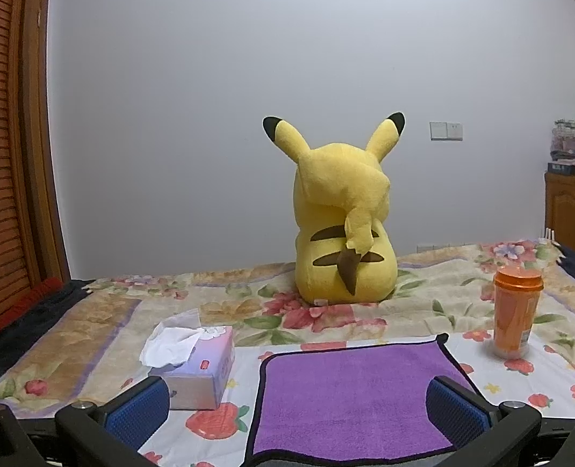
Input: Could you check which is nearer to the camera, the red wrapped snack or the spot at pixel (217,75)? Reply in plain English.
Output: This image doesn't seem to have a red wrapped snack in it.
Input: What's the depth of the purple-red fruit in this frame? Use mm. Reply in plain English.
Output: This photo doesn't show any purple-red fruit.
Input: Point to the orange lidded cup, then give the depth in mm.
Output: (515,313), 513 millimeters
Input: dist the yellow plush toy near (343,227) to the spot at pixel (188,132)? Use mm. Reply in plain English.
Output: Close to 1196 millimeters.
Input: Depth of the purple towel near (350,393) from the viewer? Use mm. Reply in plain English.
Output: The purple towel near (350,393) sits about 488 millimeters away.
